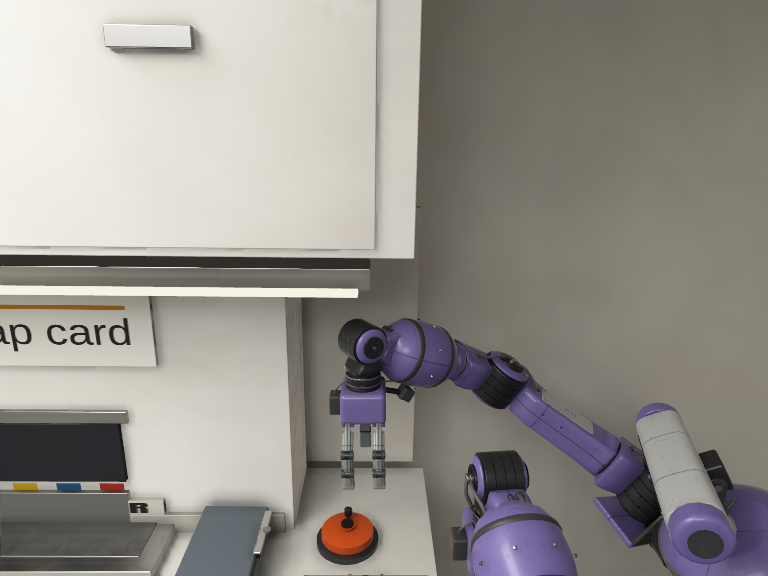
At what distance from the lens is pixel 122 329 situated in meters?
1.191

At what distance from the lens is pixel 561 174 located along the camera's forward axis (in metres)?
1.546

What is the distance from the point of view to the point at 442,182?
1548 mm

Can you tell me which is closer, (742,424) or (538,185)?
(538,185)

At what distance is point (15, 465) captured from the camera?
1.284m

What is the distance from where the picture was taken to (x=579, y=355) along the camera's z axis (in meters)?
1.705

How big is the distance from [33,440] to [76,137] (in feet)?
2.590

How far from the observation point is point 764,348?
5.597 feet

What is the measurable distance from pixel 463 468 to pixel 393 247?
1157mm

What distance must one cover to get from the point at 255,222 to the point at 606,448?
78.8 cm

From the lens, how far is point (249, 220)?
2.831ft

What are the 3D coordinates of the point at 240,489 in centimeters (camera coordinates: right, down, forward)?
(-33.6, 47.2, 132.5)

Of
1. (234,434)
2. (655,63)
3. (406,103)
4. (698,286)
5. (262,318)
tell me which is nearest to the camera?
(406,103)

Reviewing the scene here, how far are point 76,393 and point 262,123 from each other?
80.9 centimetres

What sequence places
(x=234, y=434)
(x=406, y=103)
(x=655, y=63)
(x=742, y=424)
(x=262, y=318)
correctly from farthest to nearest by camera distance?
1. (x=742, y=424)
2. (x=655, y=63)
3. (x=234, y=434)
4. (x=262, y=318)
5. (x=406, y=103)

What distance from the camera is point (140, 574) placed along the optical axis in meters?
1.196

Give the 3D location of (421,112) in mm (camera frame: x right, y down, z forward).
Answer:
(99, -464, 1494)

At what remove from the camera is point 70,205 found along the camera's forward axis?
0.853 m

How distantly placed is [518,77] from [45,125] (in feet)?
3.639

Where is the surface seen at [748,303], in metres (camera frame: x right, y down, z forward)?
(1.072, 0.046, 1.663)

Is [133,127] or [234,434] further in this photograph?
[234,434]

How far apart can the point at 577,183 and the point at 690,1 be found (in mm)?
513

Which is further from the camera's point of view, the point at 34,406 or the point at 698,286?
the point at 698,286
